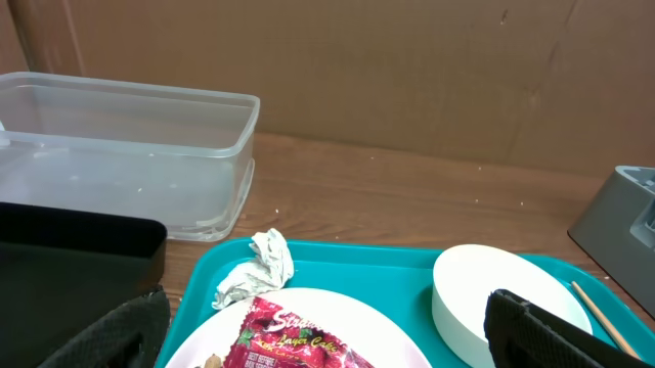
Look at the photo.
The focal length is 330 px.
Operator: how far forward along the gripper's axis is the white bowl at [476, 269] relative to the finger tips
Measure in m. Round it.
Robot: 0.16 m
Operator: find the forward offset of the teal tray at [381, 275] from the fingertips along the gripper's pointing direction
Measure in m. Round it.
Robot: 0.19 m
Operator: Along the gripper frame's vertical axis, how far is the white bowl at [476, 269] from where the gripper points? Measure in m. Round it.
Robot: down: 0.12 m
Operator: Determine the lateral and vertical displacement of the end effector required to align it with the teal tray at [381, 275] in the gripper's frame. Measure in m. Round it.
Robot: right: 0.05 m, down: 0.15 m
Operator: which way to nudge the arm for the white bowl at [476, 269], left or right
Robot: right
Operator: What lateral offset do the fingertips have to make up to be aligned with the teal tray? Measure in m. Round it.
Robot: right: 0.05 m
